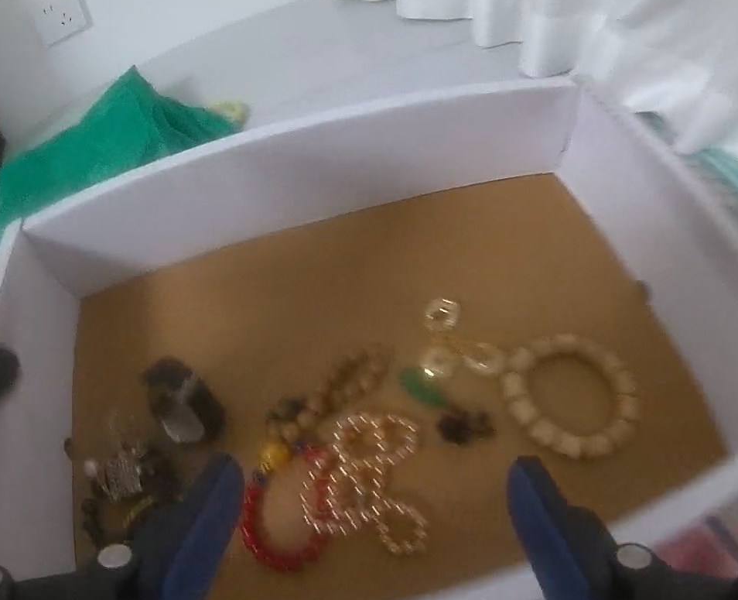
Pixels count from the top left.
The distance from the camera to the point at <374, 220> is 38.1 cm.
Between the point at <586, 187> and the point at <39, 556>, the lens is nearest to the point at <39, 556>.
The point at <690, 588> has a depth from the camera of 6.1 cm.
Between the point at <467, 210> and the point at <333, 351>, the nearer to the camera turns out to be the point at <333, 351>.
